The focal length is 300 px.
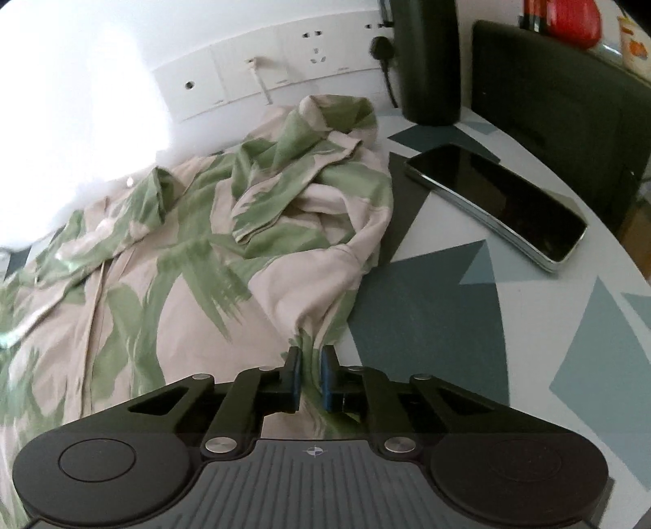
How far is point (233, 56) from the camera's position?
1.026 feet

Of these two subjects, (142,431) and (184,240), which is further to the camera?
(184,240)

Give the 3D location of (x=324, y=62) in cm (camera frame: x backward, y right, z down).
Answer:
(-33.9, 1.7, -29.9)

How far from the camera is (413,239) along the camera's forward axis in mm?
224

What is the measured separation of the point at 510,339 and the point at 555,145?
26.5 centimetres

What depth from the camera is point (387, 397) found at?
8.0cm

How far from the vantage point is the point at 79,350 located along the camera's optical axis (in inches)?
8.19

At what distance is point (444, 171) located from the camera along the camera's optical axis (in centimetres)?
25.4

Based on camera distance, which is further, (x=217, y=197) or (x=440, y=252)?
(x=217, y=197)

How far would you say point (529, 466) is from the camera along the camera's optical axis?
0.135 feet

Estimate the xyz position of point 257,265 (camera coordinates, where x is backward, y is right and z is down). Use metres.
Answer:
(-0.212, -0.038, -0.011)

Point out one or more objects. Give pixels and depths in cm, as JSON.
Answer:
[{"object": "phone", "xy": [501, 204], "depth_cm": 21.3}]

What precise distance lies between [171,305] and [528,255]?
0.272m

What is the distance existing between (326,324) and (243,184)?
0.159 m

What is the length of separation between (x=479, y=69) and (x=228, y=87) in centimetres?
36.1

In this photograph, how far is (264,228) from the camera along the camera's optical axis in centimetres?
23.6

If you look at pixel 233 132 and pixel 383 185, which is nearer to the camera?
pixel 383 185

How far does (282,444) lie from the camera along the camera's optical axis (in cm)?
5.9
